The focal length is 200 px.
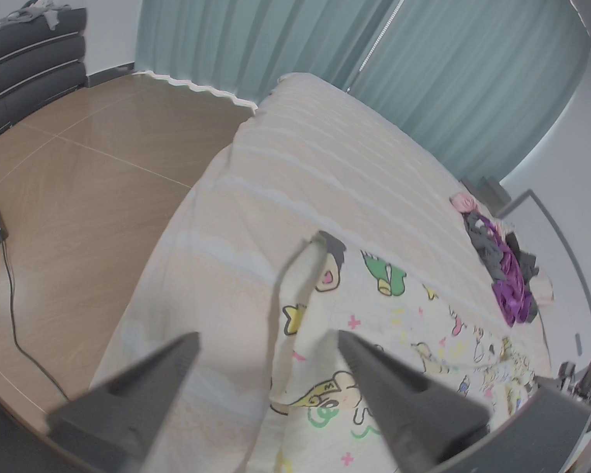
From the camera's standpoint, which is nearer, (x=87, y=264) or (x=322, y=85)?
(x=87, y=264)

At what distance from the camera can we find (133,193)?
21.13 inches

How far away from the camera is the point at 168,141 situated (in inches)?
29.78

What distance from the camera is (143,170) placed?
0.61 m

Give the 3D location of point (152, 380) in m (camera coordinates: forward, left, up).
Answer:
(0.050, 0.048, -0.051)

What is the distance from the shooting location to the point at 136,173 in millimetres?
583

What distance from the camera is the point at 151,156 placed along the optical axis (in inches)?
26.01

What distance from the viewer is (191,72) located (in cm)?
112.5

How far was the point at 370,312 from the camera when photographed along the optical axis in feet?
0.39

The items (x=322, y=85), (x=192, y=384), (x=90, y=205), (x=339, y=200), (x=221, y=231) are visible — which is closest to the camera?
(x=192, y=384)

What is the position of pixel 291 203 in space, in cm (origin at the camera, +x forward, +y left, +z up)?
(18.8, 0.4, 3.0)

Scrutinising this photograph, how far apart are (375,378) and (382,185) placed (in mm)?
313

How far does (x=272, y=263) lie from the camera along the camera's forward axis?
13.8 centimetres

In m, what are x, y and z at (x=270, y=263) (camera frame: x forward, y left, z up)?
(0.138, 0.017, -0.019)

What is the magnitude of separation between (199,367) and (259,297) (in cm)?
5.3

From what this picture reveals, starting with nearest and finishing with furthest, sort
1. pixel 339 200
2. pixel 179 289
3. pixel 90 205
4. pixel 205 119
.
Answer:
1. pixel 179 289
2. pixel 339 200
3. pixel 90 205
4. pixel 205 119

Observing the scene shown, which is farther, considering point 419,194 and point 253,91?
point 253,91

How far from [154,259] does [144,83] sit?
171.5 cm

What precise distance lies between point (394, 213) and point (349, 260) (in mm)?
194

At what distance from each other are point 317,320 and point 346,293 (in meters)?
0.03

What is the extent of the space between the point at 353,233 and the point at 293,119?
25.1 centimetres

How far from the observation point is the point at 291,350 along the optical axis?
3.78 inches
